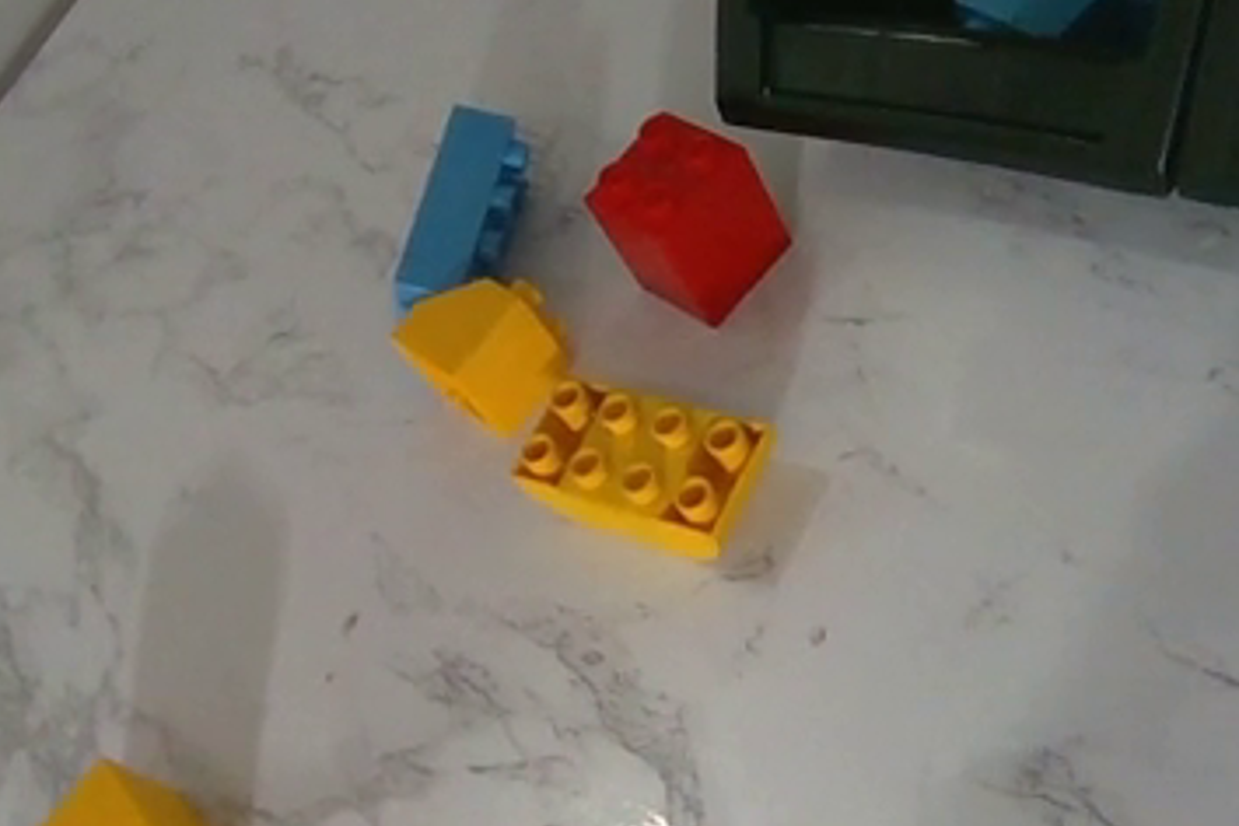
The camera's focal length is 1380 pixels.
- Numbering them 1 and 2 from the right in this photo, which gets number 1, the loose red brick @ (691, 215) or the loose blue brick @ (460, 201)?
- The loose red brick.
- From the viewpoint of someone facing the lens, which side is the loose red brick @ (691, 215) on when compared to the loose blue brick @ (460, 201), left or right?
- Left.
